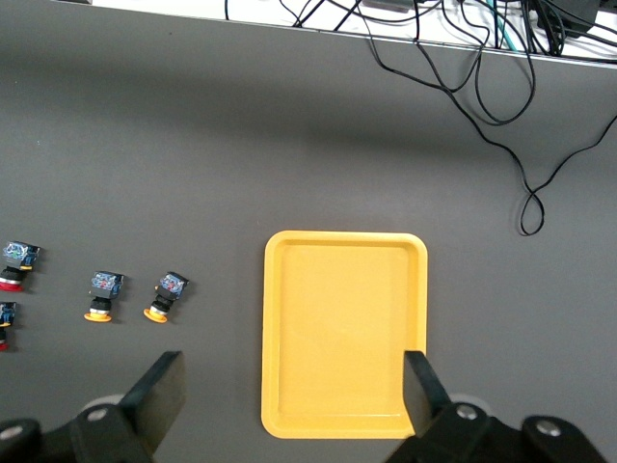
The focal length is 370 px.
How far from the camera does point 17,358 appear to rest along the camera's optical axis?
0.618 m

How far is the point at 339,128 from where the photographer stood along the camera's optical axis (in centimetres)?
64.2

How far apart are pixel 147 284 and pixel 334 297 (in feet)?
1.032

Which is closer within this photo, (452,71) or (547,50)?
(452,71)

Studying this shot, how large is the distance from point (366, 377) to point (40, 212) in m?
0.618

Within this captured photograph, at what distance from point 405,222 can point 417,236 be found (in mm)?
33

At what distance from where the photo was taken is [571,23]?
2.291 ft

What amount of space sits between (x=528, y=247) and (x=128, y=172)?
700 mm

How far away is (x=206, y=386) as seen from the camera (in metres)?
0.622

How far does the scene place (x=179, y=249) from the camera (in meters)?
0.630

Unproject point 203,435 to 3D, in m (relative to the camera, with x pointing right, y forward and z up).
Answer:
(-0.180, 0.619, -0.339)

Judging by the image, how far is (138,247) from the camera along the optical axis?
62.9 cm

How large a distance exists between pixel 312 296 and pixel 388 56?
43.6 centimetres

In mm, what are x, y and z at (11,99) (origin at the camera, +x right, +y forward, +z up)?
(-512, 630, 227)

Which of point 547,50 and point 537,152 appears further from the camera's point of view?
point 547,50

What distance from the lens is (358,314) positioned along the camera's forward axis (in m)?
0.629

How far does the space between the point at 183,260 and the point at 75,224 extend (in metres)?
0.194

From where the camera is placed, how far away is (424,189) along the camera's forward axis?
0.641 m

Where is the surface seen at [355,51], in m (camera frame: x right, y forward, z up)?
(0.076, 0.647, 0.316)

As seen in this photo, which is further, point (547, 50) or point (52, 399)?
point (547, 50)

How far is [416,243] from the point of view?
2.000 ft
